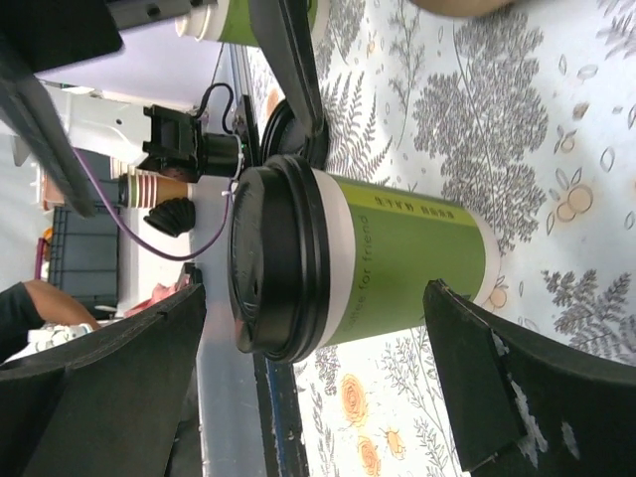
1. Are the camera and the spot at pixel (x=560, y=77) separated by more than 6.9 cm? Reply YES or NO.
YES.
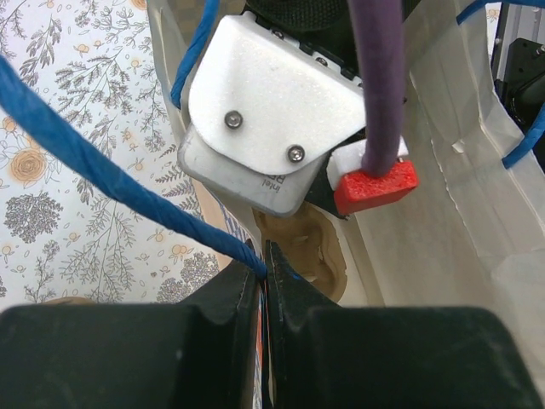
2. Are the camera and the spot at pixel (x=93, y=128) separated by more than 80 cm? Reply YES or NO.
NO.
